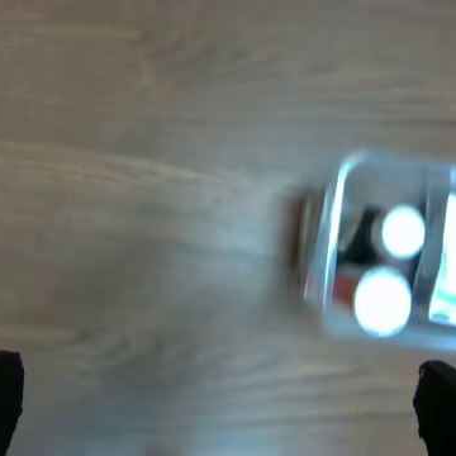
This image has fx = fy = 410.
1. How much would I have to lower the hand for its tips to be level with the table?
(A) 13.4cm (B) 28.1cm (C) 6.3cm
B
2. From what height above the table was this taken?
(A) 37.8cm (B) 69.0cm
A
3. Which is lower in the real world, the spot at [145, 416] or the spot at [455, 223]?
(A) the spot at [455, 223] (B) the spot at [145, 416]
B
